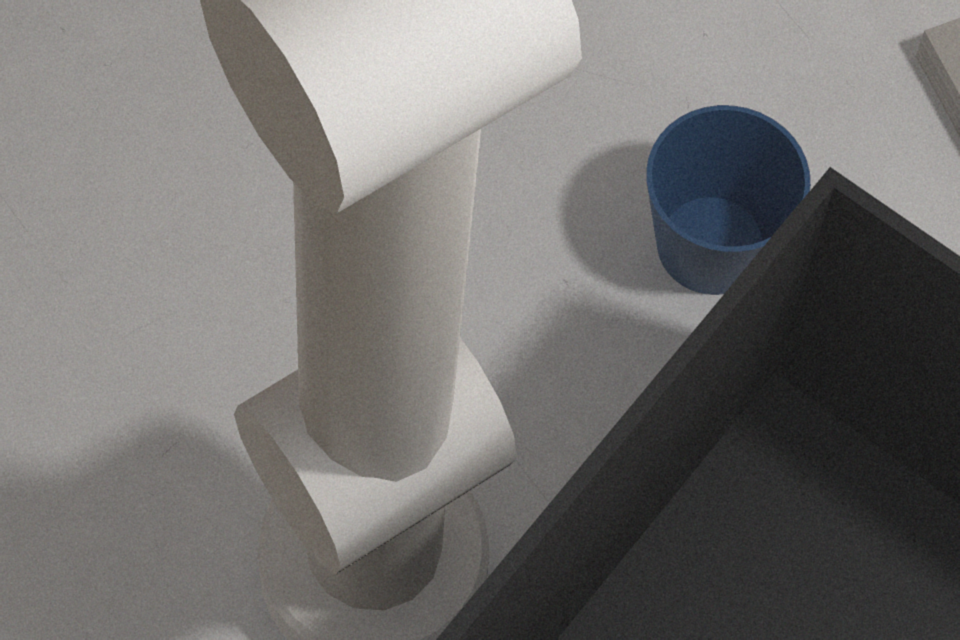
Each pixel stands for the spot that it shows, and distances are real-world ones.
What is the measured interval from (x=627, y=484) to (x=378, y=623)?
0.525ft

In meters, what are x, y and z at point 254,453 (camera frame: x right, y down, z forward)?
(-0.104, 0.062, 1.350)

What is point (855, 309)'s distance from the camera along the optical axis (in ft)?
4.727

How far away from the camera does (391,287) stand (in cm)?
110.9

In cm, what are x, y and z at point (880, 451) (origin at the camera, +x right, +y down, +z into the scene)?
(21.2, 6.9, 154.2)

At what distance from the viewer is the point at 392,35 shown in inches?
37.40

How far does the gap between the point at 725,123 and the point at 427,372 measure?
0.396 metres

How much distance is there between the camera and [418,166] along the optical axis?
101.8 centimetres

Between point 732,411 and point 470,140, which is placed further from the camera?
point 732,411

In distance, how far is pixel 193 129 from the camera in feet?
5.282

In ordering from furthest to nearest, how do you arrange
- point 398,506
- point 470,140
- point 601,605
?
point 601,605
point 398,506
point 470,140

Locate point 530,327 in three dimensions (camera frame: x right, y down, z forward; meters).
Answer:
(0.027, 0.004, 1.568)

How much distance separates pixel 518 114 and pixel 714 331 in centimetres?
32.8

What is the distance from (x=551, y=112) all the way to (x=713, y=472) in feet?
0.755

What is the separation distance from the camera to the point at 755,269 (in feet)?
4.404

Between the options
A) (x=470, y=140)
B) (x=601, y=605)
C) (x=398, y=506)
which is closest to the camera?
(x=470, y=140)

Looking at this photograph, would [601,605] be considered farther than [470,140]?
Yes

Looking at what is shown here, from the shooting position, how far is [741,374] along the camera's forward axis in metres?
1.469

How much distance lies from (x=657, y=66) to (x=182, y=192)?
10.84 inches

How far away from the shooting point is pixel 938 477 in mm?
1523

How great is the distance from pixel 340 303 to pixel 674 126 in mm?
439

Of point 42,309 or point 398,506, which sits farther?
point 42,309

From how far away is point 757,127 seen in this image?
154.2cm
